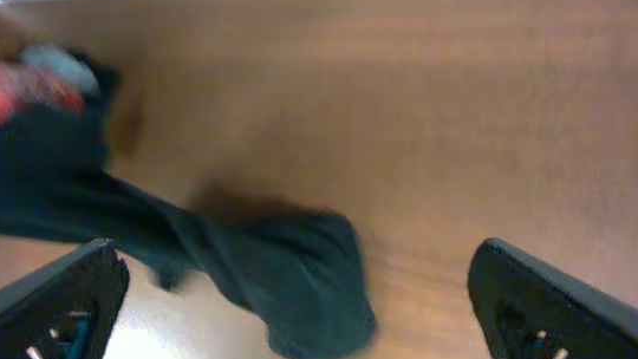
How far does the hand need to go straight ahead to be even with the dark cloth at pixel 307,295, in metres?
The dark cloth at pixel 307,295 lies ahead of the gripper tips, along the gripper axis, by 0.24 m.
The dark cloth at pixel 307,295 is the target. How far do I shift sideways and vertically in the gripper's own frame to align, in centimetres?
In the end effector's frame, pointing the fingers straight at the dark cloth at pixel 307,295 calls for a shift of 1 cm right and 23 cm down.
